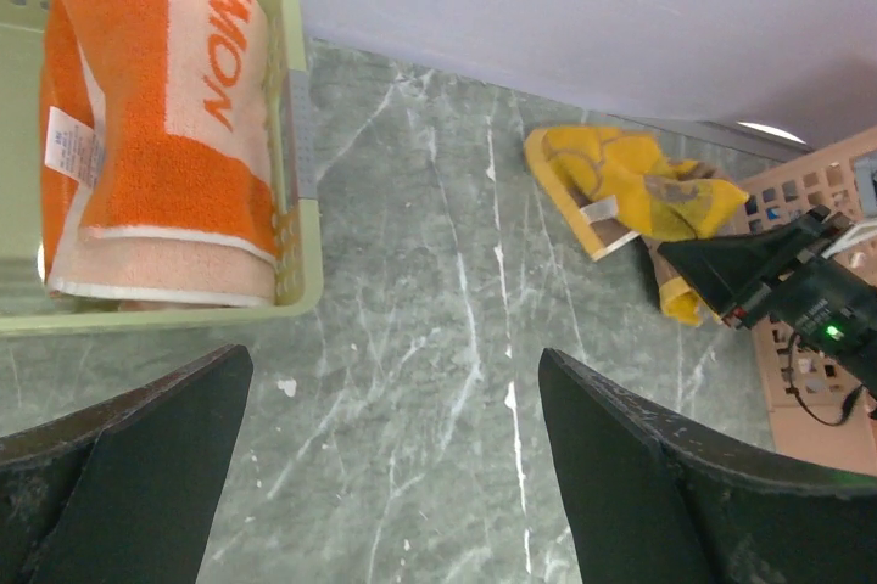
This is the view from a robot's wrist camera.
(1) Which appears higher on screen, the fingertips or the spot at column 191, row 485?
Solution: The fingertips are higher in the photo.
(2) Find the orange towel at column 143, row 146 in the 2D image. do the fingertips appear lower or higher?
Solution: The fingertips are lower in the 2D image.
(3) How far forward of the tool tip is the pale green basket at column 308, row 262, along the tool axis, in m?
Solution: Around 0.110 metres forward.
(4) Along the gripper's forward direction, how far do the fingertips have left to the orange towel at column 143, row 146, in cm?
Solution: 12.8 centimetres more.
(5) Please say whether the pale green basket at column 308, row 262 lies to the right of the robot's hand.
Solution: No
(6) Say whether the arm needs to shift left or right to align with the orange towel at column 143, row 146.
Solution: The orange towel at column 143, row 146? left.
